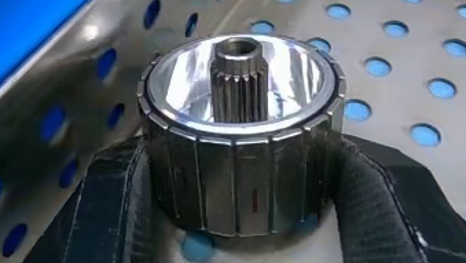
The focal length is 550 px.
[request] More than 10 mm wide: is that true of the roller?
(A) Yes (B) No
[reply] (A)
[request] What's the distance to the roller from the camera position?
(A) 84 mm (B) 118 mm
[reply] (A)
